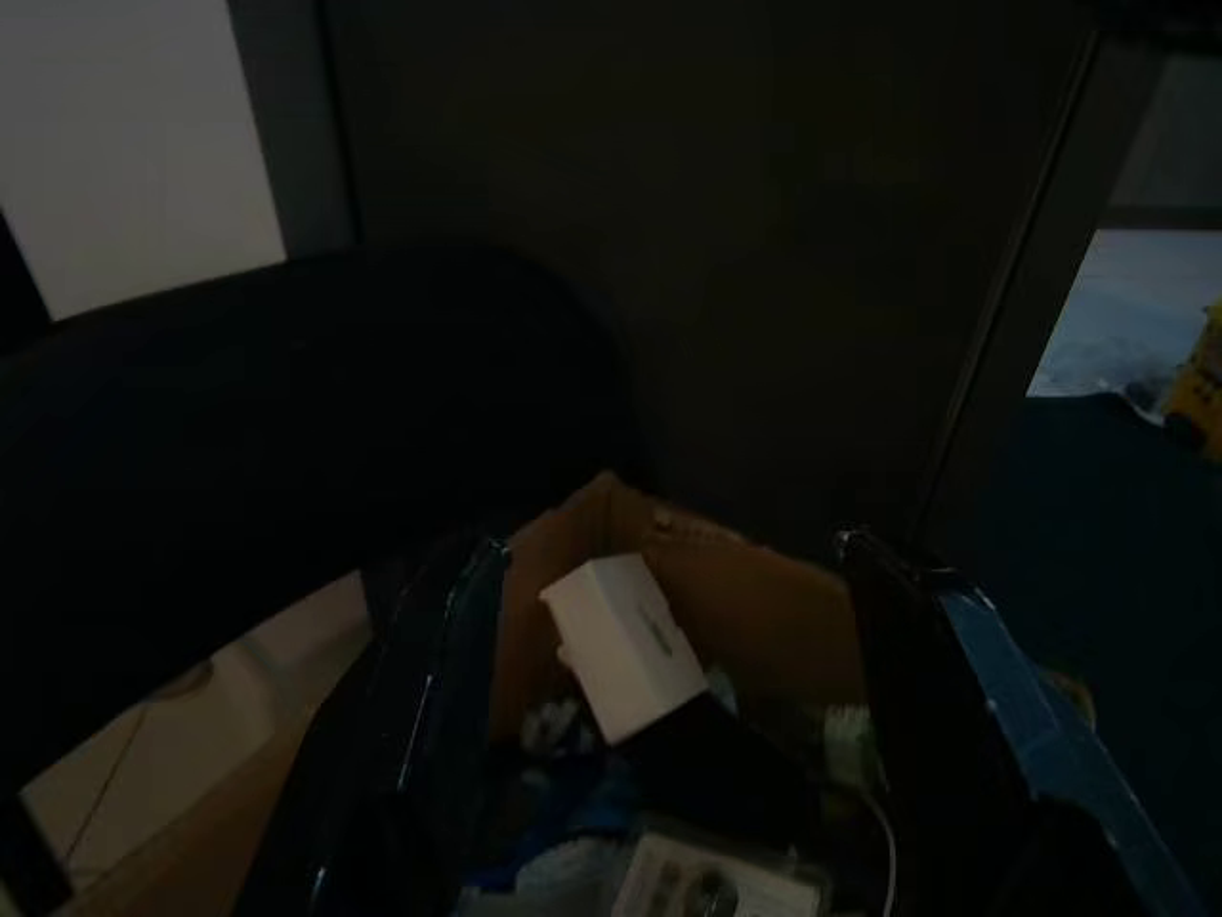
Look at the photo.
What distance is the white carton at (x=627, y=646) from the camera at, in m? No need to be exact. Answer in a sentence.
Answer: The estimated depth of the white carton at (x=627, y=646) from the camera is 0.49 metres.
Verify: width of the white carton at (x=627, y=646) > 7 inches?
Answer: No.
